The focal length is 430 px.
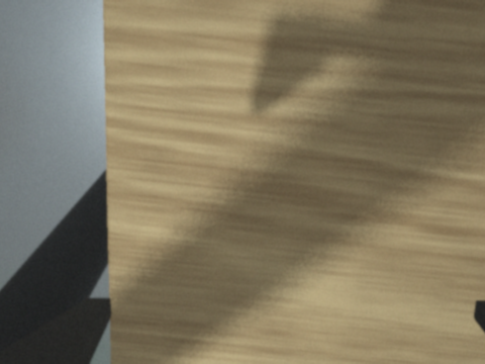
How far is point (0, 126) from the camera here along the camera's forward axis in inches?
45.15

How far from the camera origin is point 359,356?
0.943 ft

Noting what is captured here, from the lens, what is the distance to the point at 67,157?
1.18 m

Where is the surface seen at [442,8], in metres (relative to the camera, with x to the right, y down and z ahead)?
(0.094, -0.081, 0.201)

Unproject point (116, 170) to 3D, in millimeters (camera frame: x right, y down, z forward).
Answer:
(-70, -6, 239)

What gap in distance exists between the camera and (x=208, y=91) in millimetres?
220

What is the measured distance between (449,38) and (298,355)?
212 millimetres

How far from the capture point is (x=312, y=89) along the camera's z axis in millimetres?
218

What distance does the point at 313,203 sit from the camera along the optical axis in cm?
24.4

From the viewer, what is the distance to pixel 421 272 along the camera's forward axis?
0.852ft

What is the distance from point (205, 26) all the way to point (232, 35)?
1.3 centimetres

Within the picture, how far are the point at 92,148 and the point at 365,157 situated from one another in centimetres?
104.8

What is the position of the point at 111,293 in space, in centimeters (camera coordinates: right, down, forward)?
(-8.3, 7.1, 27.3)

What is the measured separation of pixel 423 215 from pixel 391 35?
101 mm

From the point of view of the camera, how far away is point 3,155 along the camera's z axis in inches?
46.41

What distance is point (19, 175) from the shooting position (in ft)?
3.94
